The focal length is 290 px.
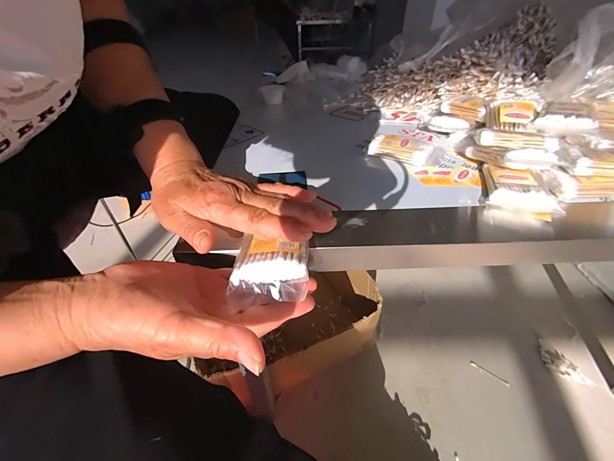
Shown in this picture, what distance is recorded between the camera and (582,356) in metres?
0.632

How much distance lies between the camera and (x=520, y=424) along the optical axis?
1.782 feet

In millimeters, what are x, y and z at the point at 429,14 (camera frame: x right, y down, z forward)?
(618, -1086, 1449)

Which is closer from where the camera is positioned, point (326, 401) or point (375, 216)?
point (375, 216)

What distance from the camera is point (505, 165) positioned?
0.314 meters

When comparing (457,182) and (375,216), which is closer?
(375,216)

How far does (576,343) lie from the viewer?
65.4cm

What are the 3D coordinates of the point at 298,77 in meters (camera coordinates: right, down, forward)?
(-0.021, -0.370, 0.697)

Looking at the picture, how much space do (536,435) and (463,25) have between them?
30.09 inches

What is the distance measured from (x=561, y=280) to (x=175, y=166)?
3.255 feet

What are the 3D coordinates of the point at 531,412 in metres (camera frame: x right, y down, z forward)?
(0.436, 0.353, 0.561)

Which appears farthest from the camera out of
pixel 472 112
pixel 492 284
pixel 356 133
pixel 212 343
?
pixel 492 284

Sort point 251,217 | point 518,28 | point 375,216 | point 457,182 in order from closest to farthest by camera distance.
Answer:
point 251,217 < point 375,216 < point 457,182 < point 518,28

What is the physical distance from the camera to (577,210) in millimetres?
314

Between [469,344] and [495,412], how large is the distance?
13.6 cm

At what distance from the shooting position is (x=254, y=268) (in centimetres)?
21.4

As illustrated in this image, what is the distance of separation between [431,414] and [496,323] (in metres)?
0.293

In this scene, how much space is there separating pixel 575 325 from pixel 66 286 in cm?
95.9

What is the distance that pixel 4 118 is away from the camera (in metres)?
0.158

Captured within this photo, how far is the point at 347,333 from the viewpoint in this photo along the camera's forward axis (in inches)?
22.40

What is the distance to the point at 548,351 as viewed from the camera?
2.091 ft

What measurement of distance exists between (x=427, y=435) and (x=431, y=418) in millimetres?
31
